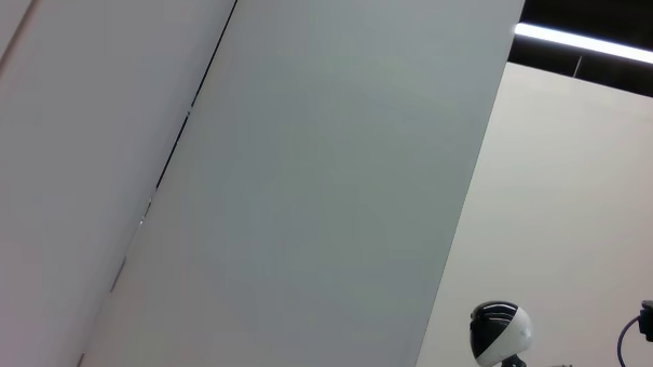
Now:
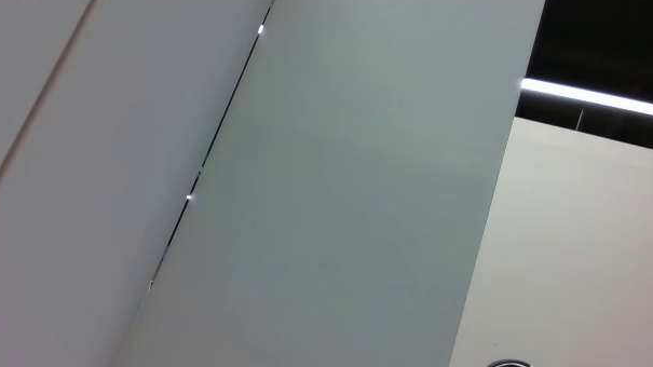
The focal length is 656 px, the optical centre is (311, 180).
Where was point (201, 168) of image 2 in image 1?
[190, 108]
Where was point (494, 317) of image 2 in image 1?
[485, 262]
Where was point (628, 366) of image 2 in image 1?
[615, 310]
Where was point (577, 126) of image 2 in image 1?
[575, 73]
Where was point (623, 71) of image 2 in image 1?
[624, 17]
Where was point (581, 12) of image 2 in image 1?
out of view
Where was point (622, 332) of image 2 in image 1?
[610, 278]
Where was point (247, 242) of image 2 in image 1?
[238, 181]
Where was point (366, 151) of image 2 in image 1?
[357, 91]
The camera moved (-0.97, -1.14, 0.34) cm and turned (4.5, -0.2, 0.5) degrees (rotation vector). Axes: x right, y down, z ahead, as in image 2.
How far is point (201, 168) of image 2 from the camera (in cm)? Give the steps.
Match in image 1: (190, 108)
Lens distortion: small
With the camera's turn undone = (190, 108) rotated by (-4.5, 0.2, -0.5) degrees = (193, 161)
Parallax in x = 193 - 201 = -8 px, too small to triangulate
Estimated depth: about 92.1 cm
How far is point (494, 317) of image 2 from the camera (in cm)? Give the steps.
Match in image 1: (485, 262)
Lens distortion: small
With the camera's turn undone = (485, 262) rotated by (-4.5, 0.2, -0.5) degrees = (491, 313)
Parallax in y = 313 - 317 = -4 px, too small to triangulate
Estimated depth: about 285.2 cm
